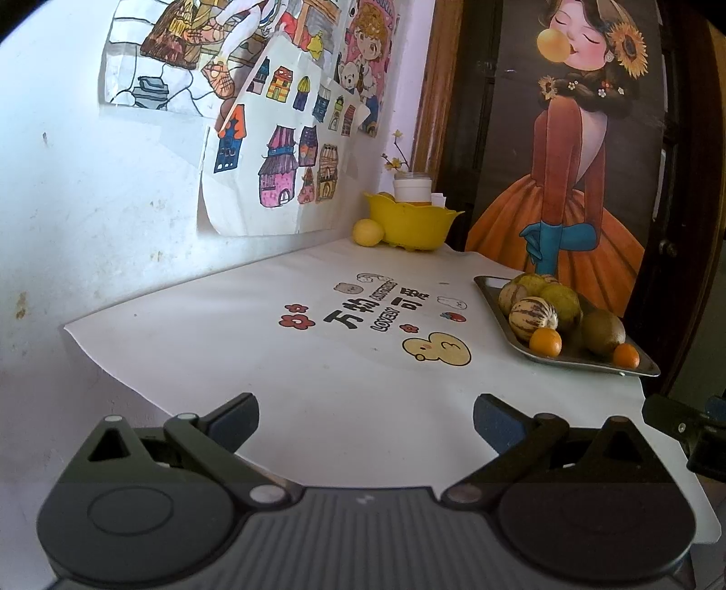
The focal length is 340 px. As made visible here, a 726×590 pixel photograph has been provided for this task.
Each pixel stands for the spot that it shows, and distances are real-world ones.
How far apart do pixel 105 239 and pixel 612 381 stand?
48.8 centimetres

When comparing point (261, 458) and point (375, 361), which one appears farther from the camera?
point (375, 361)

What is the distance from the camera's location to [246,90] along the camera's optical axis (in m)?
0.291

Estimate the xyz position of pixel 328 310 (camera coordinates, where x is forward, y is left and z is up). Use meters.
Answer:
(0.328, 0.036, 0.004)

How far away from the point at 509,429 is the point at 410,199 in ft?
2.049

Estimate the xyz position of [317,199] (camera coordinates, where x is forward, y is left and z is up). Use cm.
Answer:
(51.6, 7.8, 18.6)

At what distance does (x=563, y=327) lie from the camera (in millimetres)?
362

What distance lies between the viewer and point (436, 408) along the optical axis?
20.8cm

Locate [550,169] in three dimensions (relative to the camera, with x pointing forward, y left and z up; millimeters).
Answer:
(830, -554, 436)

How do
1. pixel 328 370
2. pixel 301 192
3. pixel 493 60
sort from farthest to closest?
pixel 493 60 → pixel 301 192 → pixel 328 370

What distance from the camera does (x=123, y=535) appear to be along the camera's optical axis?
0.123 ft

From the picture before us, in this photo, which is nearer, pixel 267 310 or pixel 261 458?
pixel 261 458

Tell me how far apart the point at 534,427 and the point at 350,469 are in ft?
0.309

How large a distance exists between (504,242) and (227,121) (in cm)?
88.1

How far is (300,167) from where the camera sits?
44.2 cm

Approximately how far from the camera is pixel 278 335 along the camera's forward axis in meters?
0.260

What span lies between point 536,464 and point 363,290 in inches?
13.50

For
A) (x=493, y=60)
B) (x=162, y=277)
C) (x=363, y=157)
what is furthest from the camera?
(x=493, y=60)

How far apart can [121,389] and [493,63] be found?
116.3 cm

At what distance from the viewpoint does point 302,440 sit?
16.2 centimetres

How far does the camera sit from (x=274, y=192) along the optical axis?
0.415 m

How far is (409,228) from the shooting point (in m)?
0.648

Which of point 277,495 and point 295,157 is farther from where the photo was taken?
point 295,157
